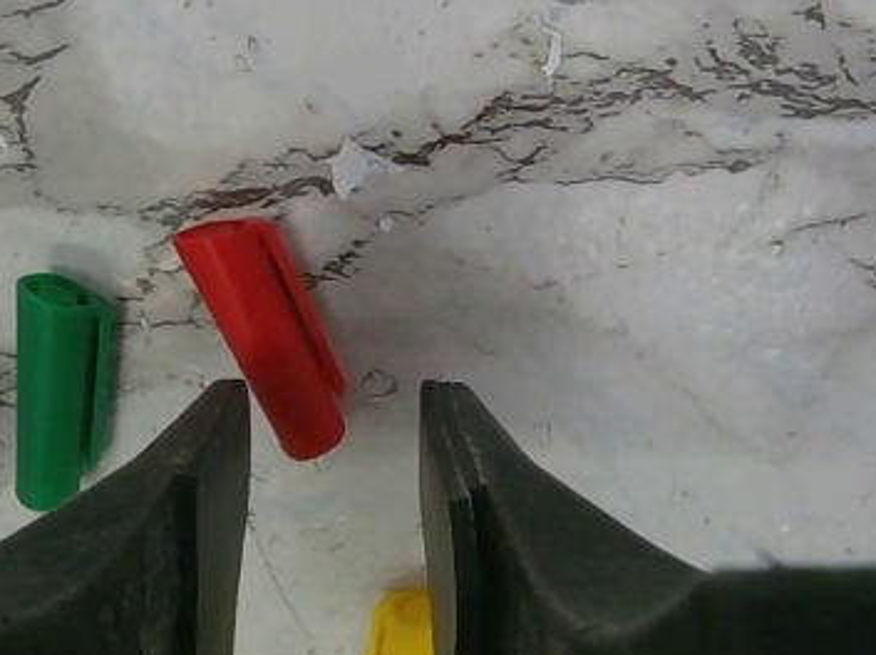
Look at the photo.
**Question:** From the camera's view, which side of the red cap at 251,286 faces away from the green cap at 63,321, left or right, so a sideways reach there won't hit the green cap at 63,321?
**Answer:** right

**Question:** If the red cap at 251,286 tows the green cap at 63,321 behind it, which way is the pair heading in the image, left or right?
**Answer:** right

